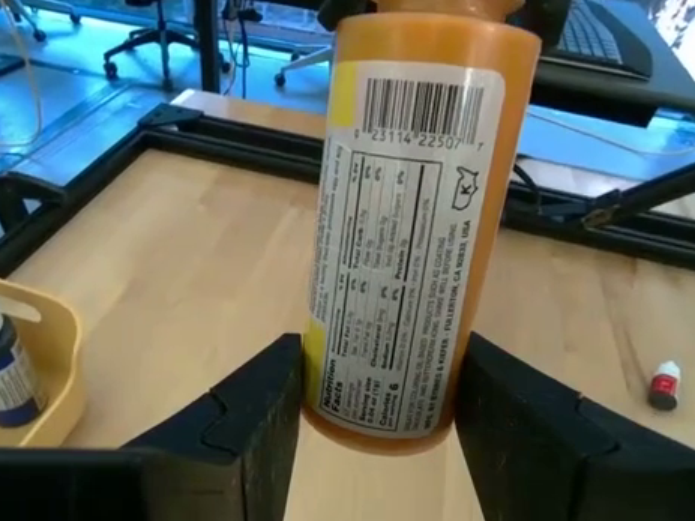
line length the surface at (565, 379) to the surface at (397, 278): 0.37 m
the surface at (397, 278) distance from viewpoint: 0.08 m
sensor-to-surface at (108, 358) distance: 0.35 m
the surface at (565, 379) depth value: 0.40 m
